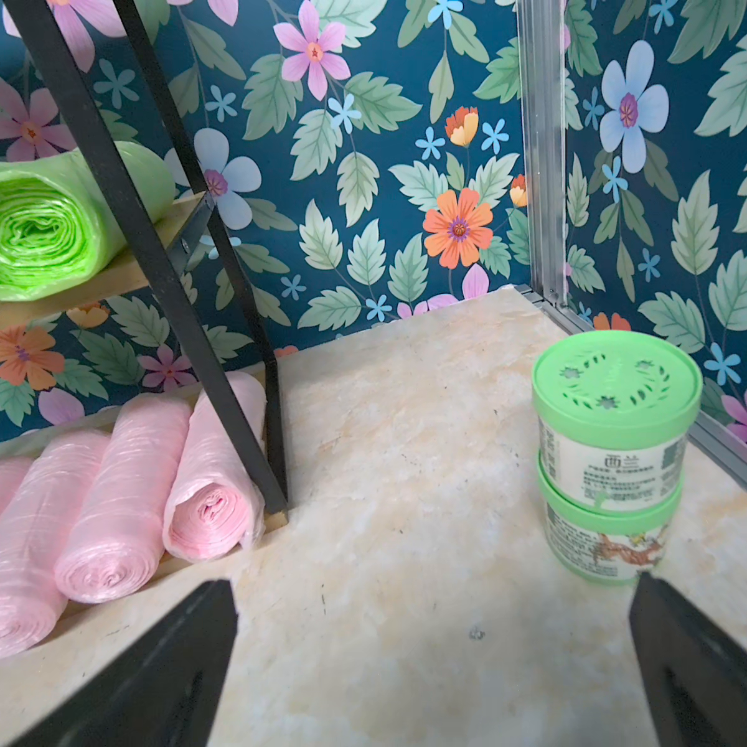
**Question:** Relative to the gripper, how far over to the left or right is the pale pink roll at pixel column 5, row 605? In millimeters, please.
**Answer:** Left by 216 mm

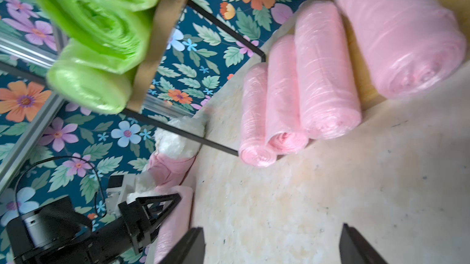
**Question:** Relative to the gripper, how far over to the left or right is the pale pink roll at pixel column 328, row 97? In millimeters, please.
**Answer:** Right by 47 mm

